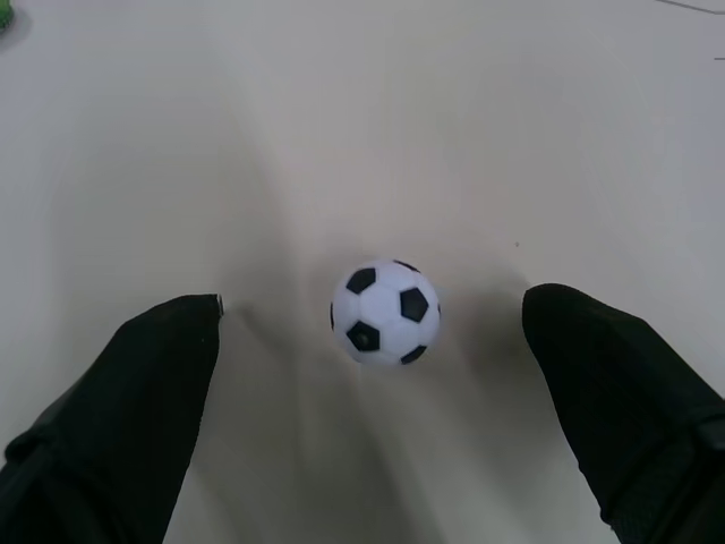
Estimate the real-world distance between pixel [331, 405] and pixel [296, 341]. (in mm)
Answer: 16
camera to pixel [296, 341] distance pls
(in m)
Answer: 0.101
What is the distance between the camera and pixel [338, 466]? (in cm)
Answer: 9.0
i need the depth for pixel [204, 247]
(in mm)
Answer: 108
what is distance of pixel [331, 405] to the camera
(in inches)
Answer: 3.7
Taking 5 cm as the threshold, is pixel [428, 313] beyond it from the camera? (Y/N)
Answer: Y.
